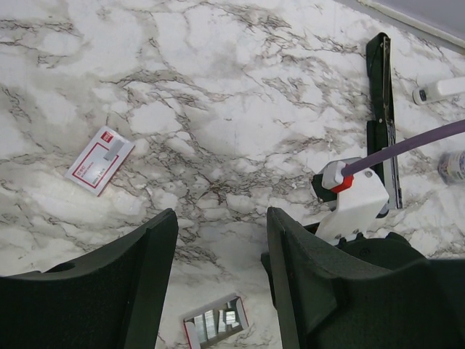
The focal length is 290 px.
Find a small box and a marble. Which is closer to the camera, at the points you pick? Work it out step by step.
Small box: pixel (107, 150), depth ≈ 30.5 cm
Marble: pixel (236, 96), depth ≈ 37.5 cm
Compare the depths: 30.5 < 37.5
Answer: small box
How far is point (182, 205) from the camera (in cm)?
33.9
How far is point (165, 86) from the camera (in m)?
0.343
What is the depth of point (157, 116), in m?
0.337
